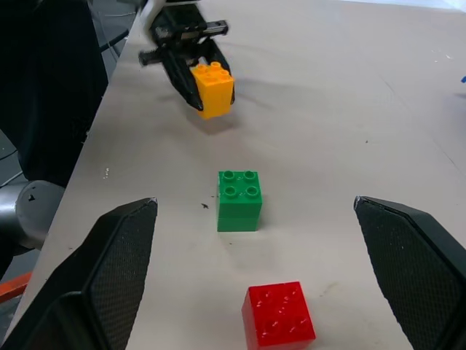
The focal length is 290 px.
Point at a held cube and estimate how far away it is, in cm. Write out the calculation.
Position in the image: (212, 87)
Edges: (210, 63), (219, 115)
Apparent size = sqrt((219 - 210)^2 + (115 - 63)^2) = 53 px
True size ≈ 5.1 cm
Distance = focal length * true size / apparent size = 290 * 5.1 / 53 = 27.9 cm
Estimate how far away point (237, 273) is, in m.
0.191
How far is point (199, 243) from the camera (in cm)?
20.4
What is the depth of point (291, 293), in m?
0.157
